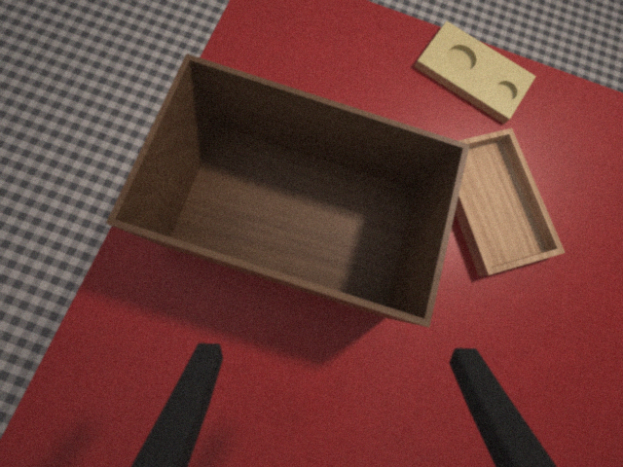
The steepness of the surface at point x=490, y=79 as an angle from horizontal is 0 deg.
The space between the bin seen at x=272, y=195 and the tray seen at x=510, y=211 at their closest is 27 millimetres.
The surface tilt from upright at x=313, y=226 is 90 deg.
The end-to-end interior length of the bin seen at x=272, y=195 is 197 millimetres.
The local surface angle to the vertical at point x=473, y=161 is 90 deg.
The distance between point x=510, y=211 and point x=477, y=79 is 140 millimetres.
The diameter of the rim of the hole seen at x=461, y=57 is 31 millimetres.
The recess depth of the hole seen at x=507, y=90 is 5 millimetres.
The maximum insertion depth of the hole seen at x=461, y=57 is 5 millimetres.
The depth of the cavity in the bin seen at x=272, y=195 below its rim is 84 millimetres.
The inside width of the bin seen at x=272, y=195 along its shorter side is 118 millimetres.
